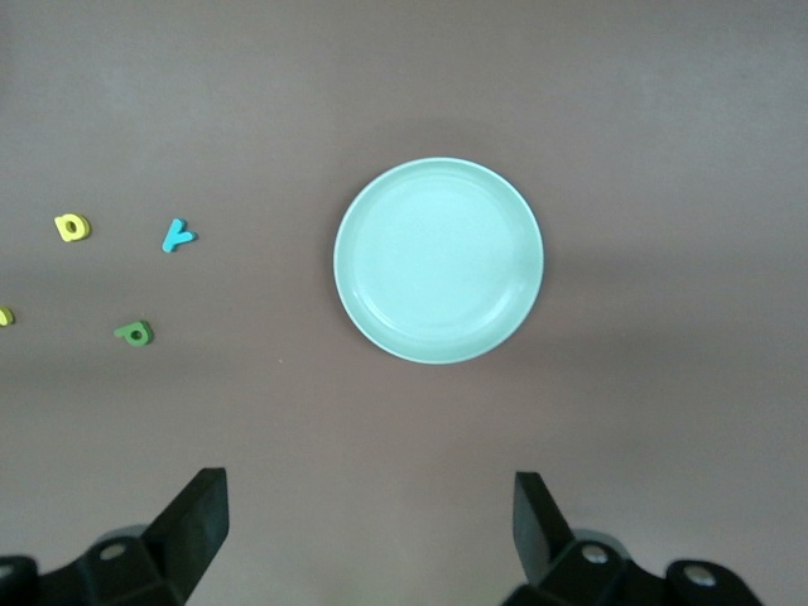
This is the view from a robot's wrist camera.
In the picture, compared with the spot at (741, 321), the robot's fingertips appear lower.
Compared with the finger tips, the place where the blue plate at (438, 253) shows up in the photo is higher.
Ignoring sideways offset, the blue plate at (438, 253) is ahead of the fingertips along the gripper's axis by 12.8 in.
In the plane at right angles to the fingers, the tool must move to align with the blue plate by 1.8 in right and 2.9 in up.
